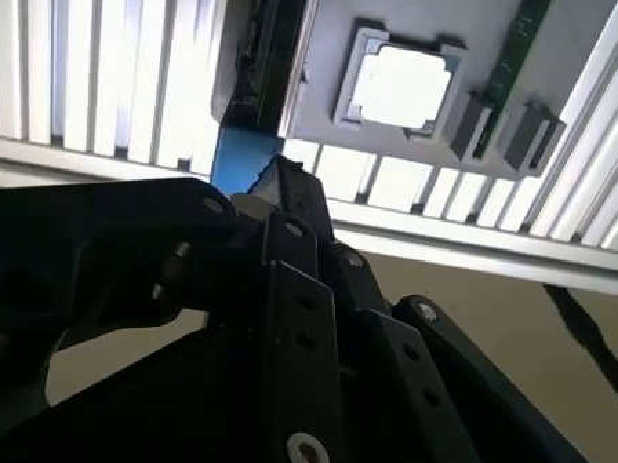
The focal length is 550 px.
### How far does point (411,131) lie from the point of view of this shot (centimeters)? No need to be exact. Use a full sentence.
From where the picture was taken, point (411,131) is about 32 cm away.

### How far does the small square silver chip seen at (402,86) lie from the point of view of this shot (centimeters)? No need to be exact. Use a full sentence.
Judging by eye, the small square silver chip seen at (402,86) is 30 cm from the camera.

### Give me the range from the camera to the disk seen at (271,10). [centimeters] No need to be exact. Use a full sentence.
The disk seen at (271,10) is at a depth of 15 cm.

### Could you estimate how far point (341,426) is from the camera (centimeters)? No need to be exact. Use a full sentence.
The depth at point (341,426) is 7 cm.

